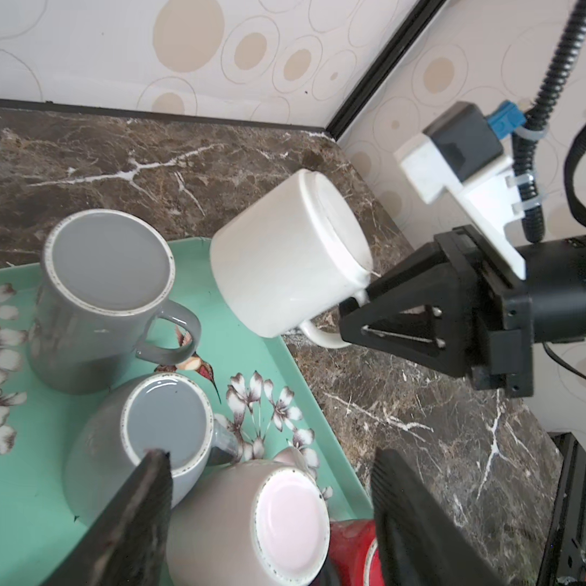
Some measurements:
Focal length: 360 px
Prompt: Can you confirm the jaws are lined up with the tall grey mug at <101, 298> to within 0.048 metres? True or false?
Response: False

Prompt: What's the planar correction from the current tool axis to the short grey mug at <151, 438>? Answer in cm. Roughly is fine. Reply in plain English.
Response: Aligning the claw with the short grey mug at <151, 438> in the tool frame takes 6 centimetres to the left and 8 centimetres down.

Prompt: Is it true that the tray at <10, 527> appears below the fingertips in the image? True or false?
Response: True.

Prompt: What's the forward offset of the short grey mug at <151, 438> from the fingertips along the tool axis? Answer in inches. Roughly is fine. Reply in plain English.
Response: Counting only the direction the gripper points, the short grey mug at <151, 438> is ahead of the jaw tips by 3 inches.

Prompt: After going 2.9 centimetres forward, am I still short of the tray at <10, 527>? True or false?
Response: True

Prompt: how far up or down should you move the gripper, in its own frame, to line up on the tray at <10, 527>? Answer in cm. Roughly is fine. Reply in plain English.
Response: In the end effector's frame, the vertical correction needed to align with the tray at <10, 527> is 14 centimetres down.

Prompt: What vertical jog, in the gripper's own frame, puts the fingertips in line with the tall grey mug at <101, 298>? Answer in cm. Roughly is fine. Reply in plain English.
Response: The up/down move of the end effector in its own frame that lines it up with the tall grey mug at <101, 298> is 2 centimetres down.

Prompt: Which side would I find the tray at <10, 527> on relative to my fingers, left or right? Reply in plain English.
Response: Compared with the jaws, the tray at <10, 527> is off to the left.

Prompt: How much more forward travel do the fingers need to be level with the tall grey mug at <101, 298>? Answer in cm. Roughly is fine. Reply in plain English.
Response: To be level with the tall grey mug at <101, 298>, the gripper must still advance 11 centimetres.

